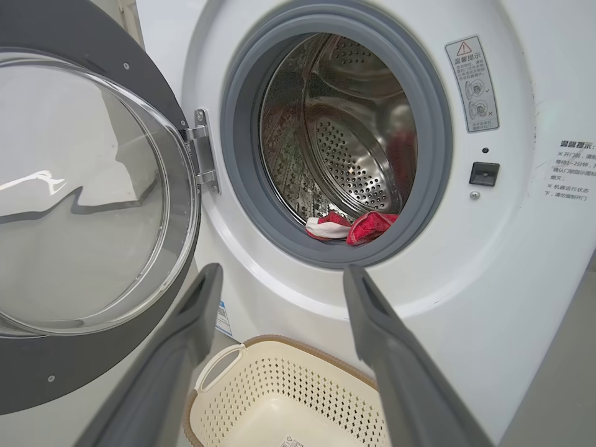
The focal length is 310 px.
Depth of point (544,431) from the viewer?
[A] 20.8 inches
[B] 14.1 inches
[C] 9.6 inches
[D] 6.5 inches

[A]

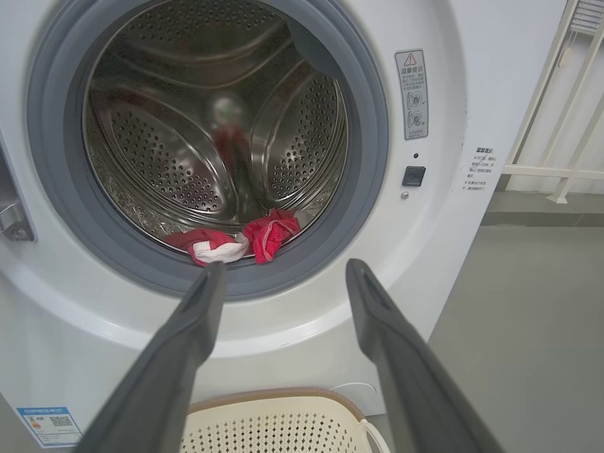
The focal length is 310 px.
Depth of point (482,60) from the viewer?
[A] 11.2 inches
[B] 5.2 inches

[A]

